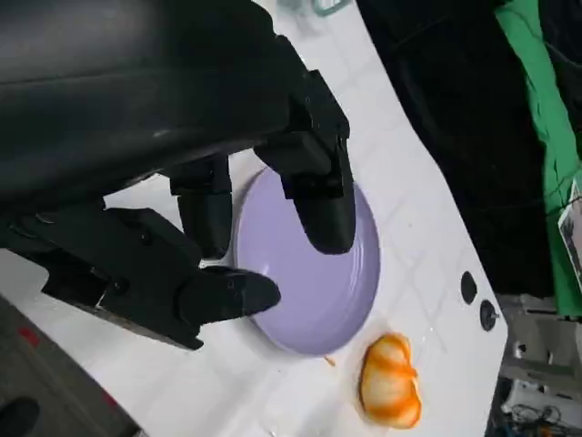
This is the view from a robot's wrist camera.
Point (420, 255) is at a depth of 21 inches.
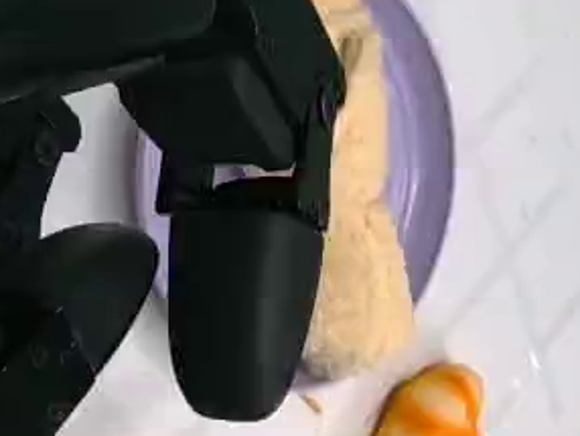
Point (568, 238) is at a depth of 23 inches.
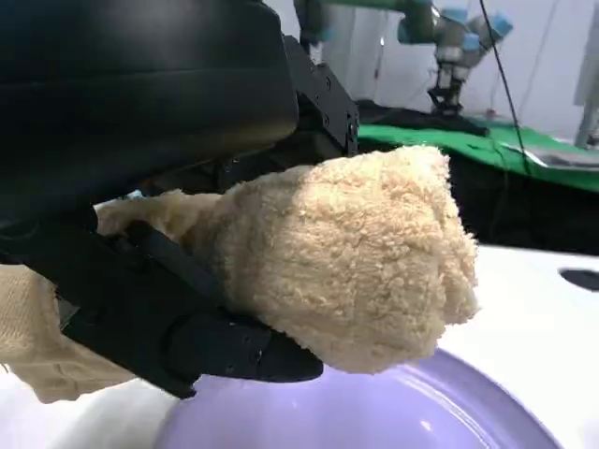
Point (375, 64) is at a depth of 57 inches.
